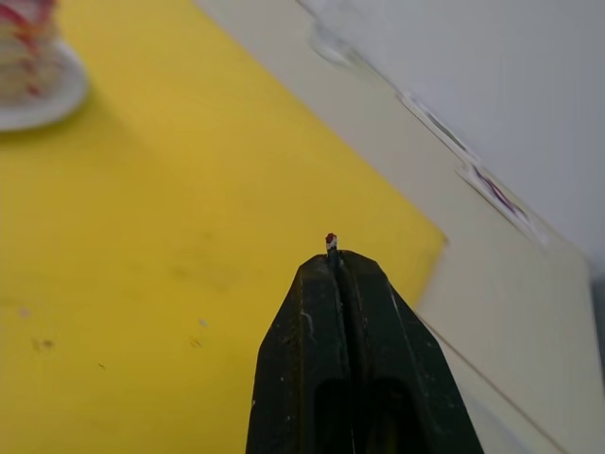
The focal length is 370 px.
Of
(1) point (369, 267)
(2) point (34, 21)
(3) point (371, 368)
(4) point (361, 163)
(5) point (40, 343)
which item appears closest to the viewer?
(3) point (371, 368)

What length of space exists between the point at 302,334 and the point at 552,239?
0.637 meters

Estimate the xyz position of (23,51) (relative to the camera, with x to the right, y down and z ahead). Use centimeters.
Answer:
(-15.9, -9.8, 20.5)

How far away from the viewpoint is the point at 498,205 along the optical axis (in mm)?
540

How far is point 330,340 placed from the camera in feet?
0.206

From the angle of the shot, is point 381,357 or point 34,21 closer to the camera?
point 381,357

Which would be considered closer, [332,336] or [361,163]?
[332,336]

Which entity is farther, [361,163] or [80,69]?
[361,163]

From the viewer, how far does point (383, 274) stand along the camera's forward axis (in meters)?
0.079

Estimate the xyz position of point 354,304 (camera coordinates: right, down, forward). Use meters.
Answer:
(0.009, 0.015, 0.070)

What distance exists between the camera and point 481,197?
20.82 inches

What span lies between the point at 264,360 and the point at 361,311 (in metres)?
0.019

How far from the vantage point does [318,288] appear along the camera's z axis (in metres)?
0.075

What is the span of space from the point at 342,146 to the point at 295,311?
350 mm

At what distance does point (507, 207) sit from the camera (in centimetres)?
55.3

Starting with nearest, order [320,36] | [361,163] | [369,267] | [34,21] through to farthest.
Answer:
1. [369,267]
2. [34,21]
3. [361,163]
4. [320,36]

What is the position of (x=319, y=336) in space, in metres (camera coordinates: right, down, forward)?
(0.003, 0.019, 0.063)

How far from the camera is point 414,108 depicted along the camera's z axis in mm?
586

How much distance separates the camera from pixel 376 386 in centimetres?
5.8

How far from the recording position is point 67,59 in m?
0.247

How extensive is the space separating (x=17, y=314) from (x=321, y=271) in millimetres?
150

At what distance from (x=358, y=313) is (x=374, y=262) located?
0.066ft
